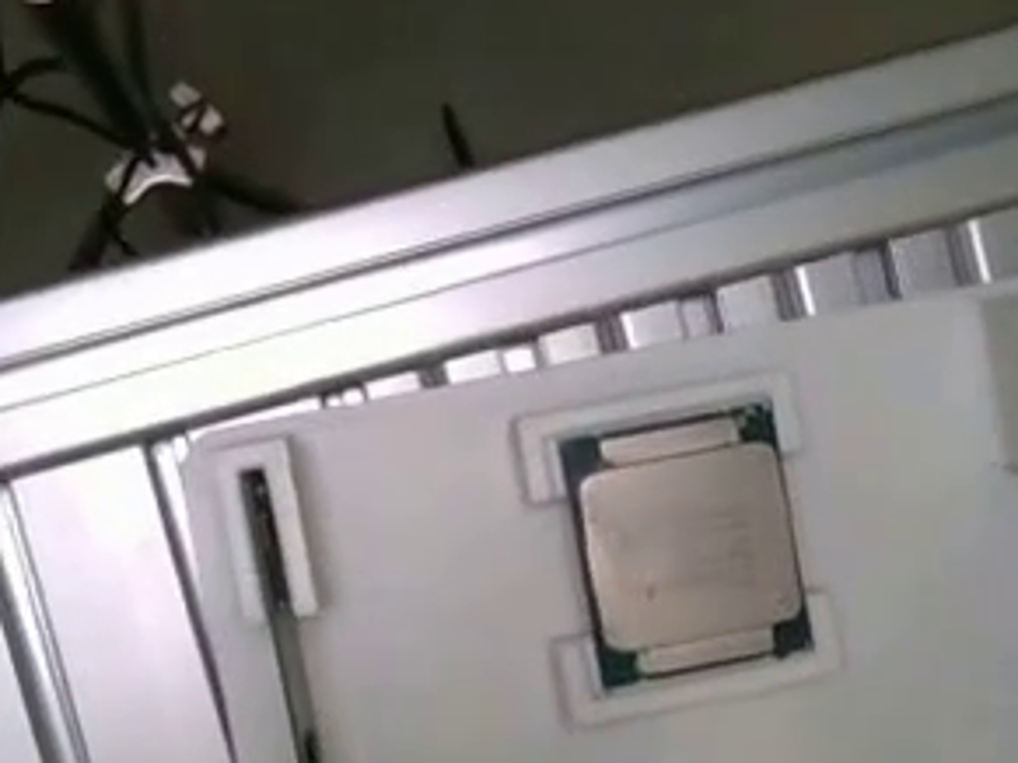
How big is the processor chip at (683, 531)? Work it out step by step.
Physical span ≈ 5.0 cm
Opposite edges: (664, 425), (708, 666)
Span in the image = √((708 − 664)² + (666 − 425)²) = 245 px
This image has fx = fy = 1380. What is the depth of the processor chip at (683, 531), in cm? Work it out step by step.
Depth = focal length × physical span ÷ span in the image = 1380 × 5.0 ÷ 245 = 28.2 cm
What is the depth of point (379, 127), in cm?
114.0
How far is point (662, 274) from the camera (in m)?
0.298
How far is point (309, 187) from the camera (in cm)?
113.7
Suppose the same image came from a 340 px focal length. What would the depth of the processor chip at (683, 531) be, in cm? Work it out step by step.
Depth = focal length × physical span ÷ span in the image = 340 × 5.0 ÷ 245 = 6.9 cm
